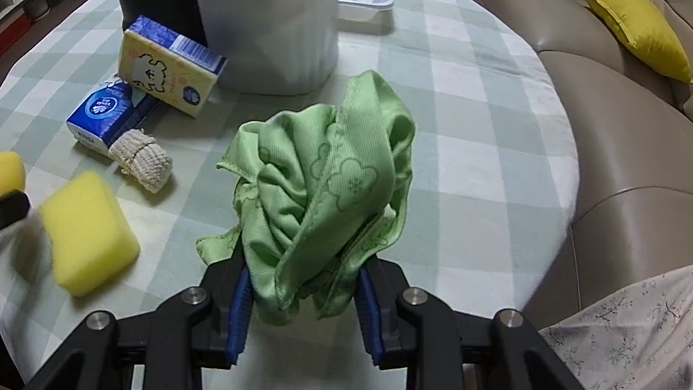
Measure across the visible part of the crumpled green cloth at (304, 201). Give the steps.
True span ≈ 7.6 cm
Edges: (249, 275), (390, 86)
Span in the image = √((390 - 249)² + (275 - 86)²) = 236 px
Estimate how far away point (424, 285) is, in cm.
16.5
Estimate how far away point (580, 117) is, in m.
0.427
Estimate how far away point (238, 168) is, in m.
0.112
